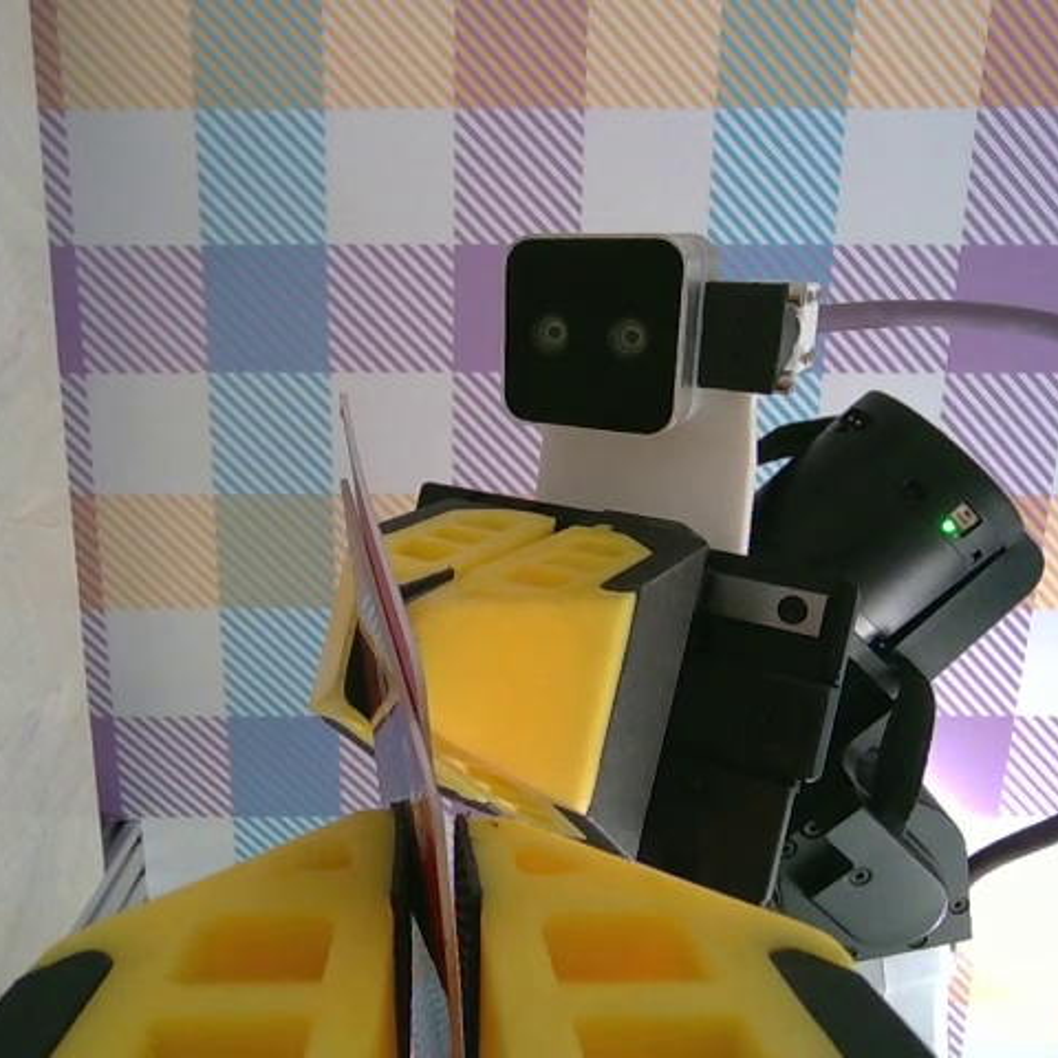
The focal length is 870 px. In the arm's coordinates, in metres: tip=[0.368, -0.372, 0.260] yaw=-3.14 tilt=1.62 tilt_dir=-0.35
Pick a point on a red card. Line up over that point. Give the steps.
Red card: at (395, 686)
Where the gripper would land: left of the picture
Error right in the picture ~ -0.011 m, after correcting for the viewing angle (in raw pixels, the point is right of the landing spot)
Error up in the picture ~ -0.017 m
Picture right, in the arm's axes = (cos(yaw), sin(yaw)) = (cos(-3.14), sin(-3.14)) = (-1.000, -0.002)
Picture up, in the arm's axes = (-sin(yaw), cos(yaw)) = (0.002, -1.000)
Move = error right * picture right + error up * picture up = -0.011 * (-1.000, -0.002) + (-0.017) * (0.002, -1.000) = (0.011, 0.017) m
Target = tip + move = (0.368, -0.372) + (0.011, 0.017) = (0.379, -0.355) m
Length of the move = sqrt(0.011**2 + 0.017**2) = 0.02025 m
Lined up before moving (within 0.02 m)? 0.02025 >= 0.02, so no
